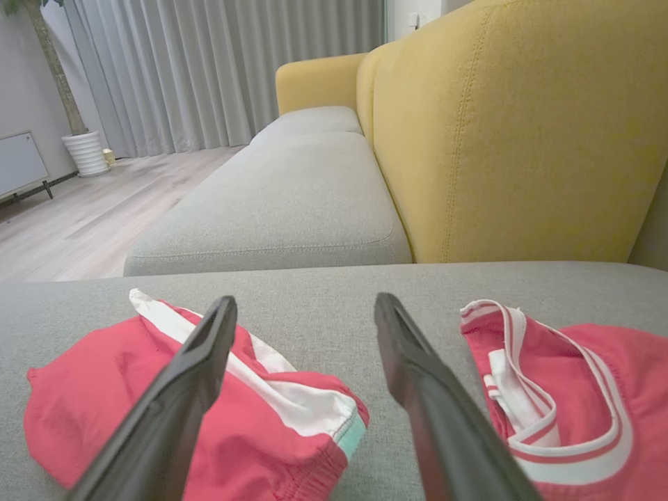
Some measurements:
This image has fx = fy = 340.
Find the distance between the red jersey at (641, 396) and the camera.
(A) 10.5 centimetres
(B) 21.2 centimetres

B

How do the shorts at (85, 389) and the point at (470, 344) compare, which is closer to the camera?
(A) the shorts at (85, 389)
(B) the point at (470, 344)

A

Please determine how far apart the red jersey at (641, 396) and the point at (470, 344) are.
(A) 48.5 centimetres
(B) 10.2 centimetres
(C) 4.7 centimetres
(D) 22.2 centimetres

B

Could you check which is nearer to the camera, the point at (618, 378) or the point at (364, 19)?
(A) the point at (364, 19)
(B) the point at (618, 378)

B

